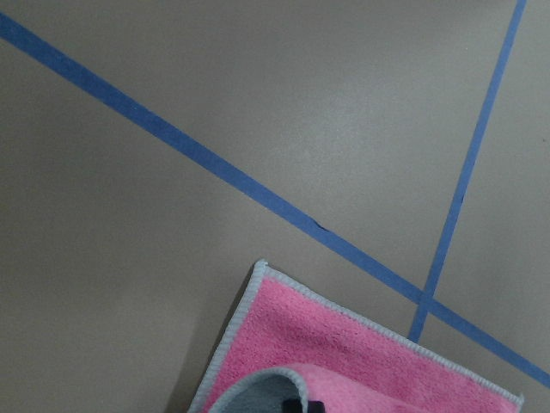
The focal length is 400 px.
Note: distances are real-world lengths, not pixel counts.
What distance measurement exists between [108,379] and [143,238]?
67mm

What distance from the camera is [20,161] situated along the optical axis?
0.181 meters

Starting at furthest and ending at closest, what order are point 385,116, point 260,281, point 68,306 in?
1. point 385,116
2. point 260,281
3. point 68,306

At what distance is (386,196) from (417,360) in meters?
0.109

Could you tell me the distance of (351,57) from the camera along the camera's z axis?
0.879 feet

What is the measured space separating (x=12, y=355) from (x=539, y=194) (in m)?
0.386

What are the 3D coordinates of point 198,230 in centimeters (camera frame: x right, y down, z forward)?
(-4.1, 1.2, 21.2)

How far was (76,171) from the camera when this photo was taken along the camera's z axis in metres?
0.190

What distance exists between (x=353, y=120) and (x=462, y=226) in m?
0.118

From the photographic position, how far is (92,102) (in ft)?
0.643

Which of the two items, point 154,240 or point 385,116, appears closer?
point 154,240

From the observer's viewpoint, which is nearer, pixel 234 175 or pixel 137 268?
pixel 137 268

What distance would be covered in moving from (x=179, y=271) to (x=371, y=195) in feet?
0.437

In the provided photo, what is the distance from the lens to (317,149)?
0.817 feet

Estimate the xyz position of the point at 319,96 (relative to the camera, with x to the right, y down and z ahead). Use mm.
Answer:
(28, -71, 253)

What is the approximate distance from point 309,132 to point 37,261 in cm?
16.2

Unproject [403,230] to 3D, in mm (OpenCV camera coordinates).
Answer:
(87, 15, 271)

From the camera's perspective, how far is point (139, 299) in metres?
0.197

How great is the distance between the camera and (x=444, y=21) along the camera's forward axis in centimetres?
31.0

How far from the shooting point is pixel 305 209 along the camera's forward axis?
0.241 meters

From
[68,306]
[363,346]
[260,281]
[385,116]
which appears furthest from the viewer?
[385,116]

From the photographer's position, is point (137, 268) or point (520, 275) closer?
point (137, 268)

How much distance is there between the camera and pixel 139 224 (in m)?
0.200
